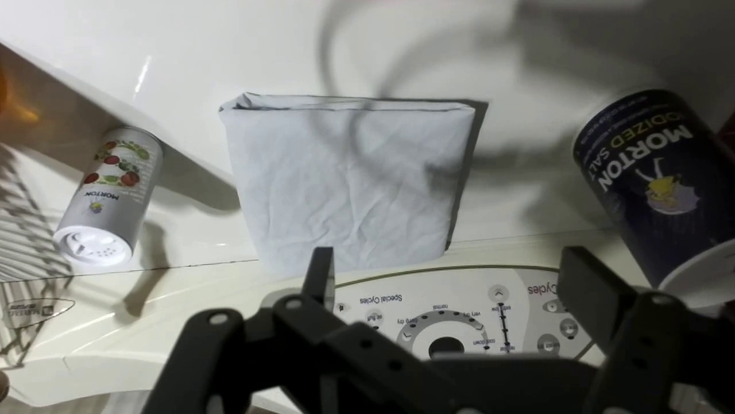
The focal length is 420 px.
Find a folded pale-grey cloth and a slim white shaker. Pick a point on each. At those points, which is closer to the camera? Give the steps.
Folded pale-grey cloth: pixel (351, 183), depth ≈ 31.6 cm
Slim white shaker: pixel (116, 187), depth ≈ 25.6 cm
Comparison: 25.6 < 31.6
Closer to the camera: slim white shaker
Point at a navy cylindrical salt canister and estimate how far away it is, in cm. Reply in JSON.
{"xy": [655, 190], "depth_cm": 26.9}
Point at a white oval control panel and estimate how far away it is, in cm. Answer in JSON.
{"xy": [453, 302], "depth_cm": 41.4}
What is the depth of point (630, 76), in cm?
30.1
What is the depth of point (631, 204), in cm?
28.1
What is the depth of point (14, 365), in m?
0.384
